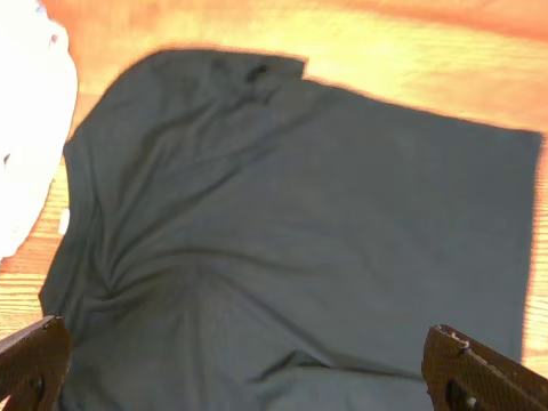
I need to line up with the black fabric at pixel (301, 212). How far sideways?
Right by 6.5 cm
How far ahead, along the approach direction, is the black fabric at pixel (301, 212) from the gripper fingers?
About 33.8 cm
How far is the small white tag at pixel (66, 210) from my fingertips?
About 37.3 cm
